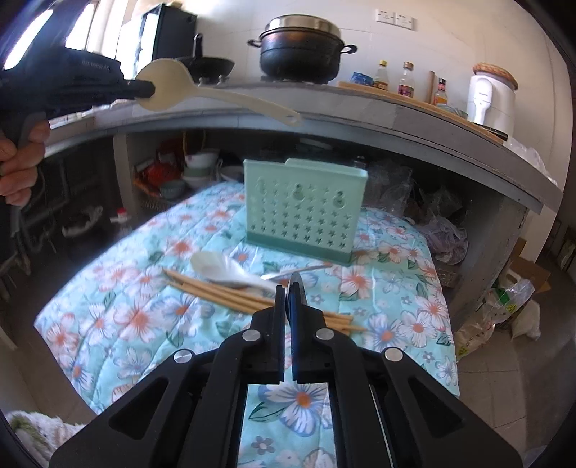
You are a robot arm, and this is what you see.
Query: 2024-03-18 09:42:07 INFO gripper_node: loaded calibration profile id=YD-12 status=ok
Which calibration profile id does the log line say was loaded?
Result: The log line says profile YD-12 was loaded.
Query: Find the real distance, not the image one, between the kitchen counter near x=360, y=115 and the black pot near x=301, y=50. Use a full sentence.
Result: The real-world distance between the kitchen counter near x=360, y=115 and the black pot near x=301, y=50 is approximately 32.5 centimeters.
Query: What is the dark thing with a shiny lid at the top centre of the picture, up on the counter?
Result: It is a black cooking pot with handles on its sides.
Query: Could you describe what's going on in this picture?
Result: A table with a floral cloth stands in front of a curved kitchen counter, with utensils and a perforated container resting on it. Black gripper jaws reach in from the bottom, and at the left a hand is next to another black device that has a pale spoon at its tip. Pots, bottles and a white canister sit on the counter behind.
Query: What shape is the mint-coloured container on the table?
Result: It is roughly a rectangular box with lots of small holes in its sides.
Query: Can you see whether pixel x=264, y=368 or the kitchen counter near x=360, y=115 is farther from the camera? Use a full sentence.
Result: Of pixel x=264, y=368 and the kitchen counter near x=360, y=115, the more remote from the camera is the kitchen counter near x=360, y=115.
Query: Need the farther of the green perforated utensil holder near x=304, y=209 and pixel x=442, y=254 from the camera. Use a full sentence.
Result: As for the green perforated utensil holder near x=304, y=209 and pixel x=442, y=254, the farther away is pixel x=442, y=254.
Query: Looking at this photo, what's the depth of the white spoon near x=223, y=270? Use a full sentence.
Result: The z-distance from the camera to the white spoon near x=223, y=270 is 30.3 centimeters.
